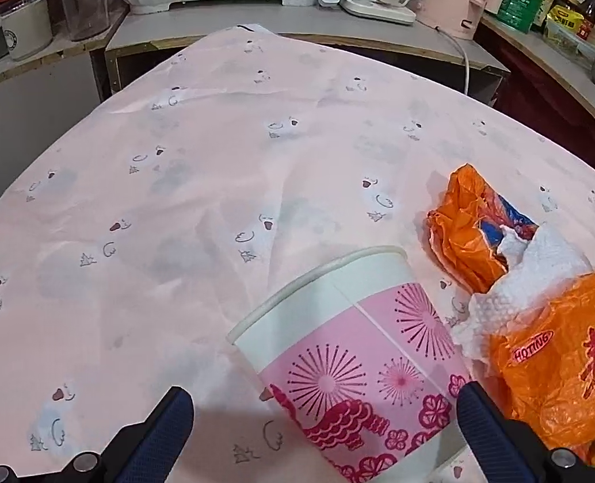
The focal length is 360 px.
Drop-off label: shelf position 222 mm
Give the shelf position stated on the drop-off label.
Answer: 222 mm
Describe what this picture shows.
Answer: A gripper reaches around a pink and white paper cup on a pale pink covered table, with crumpled orange wrappers and a white tissue to the right.
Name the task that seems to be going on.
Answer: Picking up a paper cup
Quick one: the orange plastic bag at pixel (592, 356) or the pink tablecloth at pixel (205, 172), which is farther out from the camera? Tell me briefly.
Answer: My answer is the pink tablecloth.
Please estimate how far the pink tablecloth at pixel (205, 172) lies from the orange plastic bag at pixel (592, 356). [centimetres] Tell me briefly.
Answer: They're about 24.8 centimetres apart.
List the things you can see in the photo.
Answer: A paper cup, orange wrappers, a crumpled white tissue, a patterned tablecloth, gripper fingers and some items on counters in the background.
